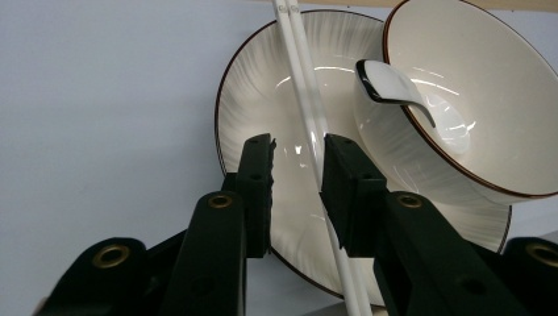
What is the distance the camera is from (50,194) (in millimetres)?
137

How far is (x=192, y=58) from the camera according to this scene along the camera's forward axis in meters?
0.186

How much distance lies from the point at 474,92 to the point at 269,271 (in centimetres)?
16.8

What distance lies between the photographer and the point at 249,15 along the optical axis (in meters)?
0.213

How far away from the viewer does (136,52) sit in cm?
17.8

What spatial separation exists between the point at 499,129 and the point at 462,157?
0.084ft

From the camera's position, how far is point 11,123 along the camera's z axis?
5.68 inches

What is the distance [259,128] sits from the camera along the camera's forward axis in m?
0.170

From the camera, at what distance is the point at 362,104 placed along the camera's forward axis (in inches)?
5.52

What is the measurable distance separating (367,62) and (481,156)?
12.7 cm

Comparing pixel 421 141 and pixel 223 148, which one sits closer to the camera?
pixel 421 141

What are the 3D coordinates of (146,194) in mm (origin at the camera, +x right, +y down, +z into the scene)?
(-69, 19, 148)

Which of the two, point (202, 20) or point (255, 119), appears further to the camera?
point (202, 20)

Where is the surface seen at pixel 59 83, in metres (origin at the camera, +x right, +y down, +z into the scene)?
(-0.123, -0.042, 0.158)

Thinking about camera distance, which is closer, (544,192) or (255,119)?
(544,192)

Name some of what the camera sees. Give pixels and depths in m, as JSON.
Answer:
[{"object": "chopsticks", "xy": [309, 104], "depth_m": 0.149}, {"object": "spoon", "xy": [395, 84], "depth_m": 0.099}, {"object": "bowl", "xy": [486, 99], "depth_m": 0.178}]

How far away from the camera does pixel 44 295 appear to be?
4.80 inches

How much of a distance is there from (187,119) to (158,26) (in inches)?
2.83
